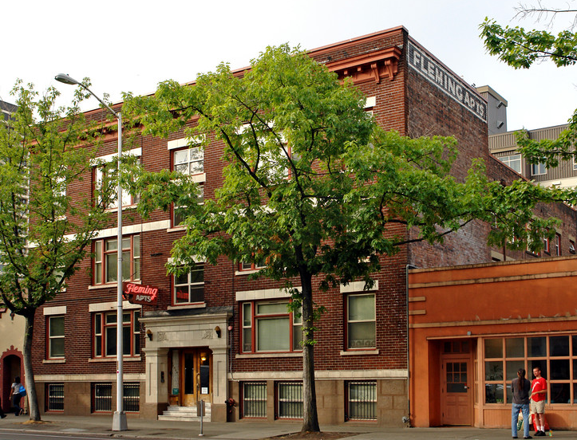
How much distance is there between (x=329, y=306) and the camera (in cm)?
2565

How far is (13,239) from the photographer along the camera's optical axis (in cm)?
2713

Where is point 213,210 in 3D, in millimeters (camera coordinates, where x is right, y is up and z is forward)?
(-2049, 252, 21328)

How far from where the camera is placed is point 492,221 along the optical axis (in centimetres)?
2142

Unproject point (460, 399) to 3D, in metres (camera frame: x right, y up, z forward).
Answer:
(5.24, -5.47, 23.65)

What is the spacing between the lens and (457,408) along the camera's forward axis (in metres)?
23.7

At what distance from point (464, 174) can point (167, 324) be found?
1235 centimetres

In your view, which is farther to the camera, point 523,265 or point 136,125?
point 136,125

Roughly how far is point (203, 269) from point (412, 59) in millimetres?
10694

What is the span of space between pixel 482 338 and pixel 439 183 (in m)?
6.19

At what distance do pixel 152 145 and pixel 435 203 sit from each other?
49.2 feet

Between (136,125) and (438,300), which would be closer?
(438,300)

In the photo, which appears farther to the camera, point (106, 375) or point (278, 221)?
point (106, 375)

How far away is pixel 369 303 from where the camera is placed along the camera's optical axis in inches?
992

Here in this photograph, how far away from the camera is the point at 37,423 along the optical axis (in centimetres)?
2794

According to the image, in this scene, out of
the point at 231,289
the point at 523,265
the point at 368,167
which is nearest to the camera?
the point at 368,167

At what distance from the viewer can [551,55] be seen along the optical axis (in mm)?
16846

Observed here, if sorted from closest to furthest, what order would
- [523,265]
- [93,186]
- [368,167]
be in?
[368,167], [523,265], [93,186]

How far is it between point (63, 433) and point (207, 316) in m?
6.25

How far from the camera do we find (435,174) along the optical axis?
20.2 meters

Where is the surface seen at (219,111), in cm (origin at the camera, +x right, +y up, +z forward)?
(-177, 276, 1991)

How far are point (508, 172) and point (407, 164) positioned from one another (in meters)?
17.5

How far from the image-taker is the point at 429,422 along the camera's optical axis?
23.3 m
